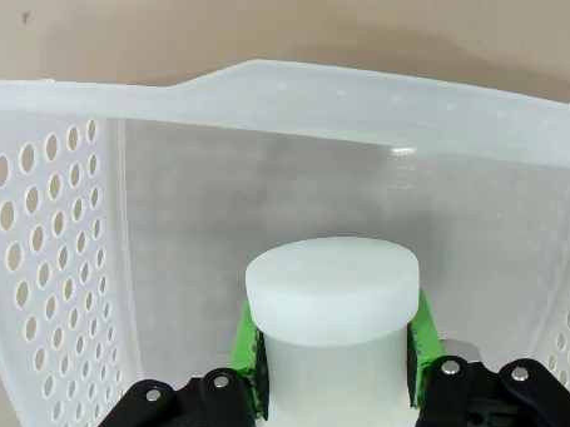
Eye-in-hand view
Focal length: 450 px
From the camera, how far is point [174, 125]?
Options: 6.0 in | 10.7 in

6.0 in

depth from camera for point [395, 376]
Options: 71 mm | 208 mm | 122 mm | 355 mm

122 mm

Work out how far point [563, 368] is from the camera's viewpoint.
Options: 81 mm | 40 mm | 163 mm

163 mm

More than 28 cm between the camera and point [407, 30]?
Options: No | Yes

No

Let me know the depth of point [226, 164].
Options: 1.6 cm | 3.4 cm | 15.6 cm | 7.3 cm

15.6 cm

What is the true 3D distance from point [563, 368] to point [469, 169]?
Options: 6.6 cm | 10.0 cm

10.0 cm

